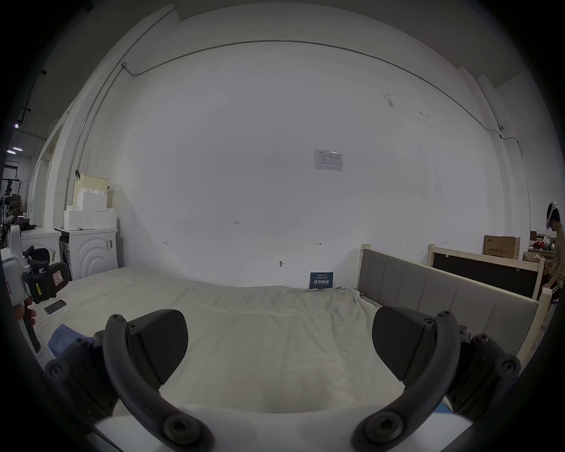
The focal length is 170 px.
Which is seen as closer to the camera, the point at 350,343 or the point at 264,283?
the point at 350,343

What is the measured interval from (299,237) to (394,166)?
1041mm

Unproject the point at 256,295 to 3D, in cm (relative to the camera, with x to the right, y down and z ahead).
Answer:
(-16.7, 43.4, 99.4)

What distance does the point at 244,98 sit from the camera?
117.5 cm

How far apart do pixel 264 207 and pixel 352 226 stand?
0.676m

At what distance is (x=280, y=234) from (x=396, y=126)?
1.507 m

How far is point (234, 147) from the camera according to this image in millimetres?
1180

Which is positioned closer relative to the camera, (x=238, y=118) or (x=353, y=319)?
(x=353, y=319)

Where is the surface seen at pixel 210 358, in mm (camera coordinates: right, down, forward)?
(-241, 439, 410)

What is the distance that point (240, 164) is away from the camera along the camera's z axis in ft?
3.882

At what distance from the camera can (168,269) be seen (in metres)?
1.181

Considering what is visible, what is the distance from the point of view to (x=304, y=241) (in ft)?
3.922

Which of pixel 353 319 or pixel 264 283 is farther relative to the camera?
pixel 264 283

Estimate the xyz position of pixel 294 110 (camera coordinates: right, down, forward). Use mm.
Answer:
(97, -969, 1182)

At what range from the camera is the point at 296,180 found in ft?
3.905

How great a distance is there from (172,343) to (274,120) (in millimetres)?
1451

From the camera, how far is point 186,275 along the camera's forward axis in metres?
1.182

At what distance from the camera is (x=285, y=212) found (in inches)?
46.94

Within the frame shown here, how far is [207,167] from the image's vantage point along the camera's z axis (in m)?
1.180

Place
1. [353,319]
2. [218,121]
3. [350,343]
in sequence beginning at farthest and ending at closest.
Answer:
[218,121]
[353,319]
[350,343]

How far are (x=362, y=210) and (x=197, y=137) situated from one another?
148.6 cm

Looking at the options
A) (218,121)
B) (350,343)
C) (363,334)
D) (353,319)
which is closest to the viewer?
(350,343)

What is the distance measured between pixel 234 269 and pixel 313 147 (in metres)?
1.110
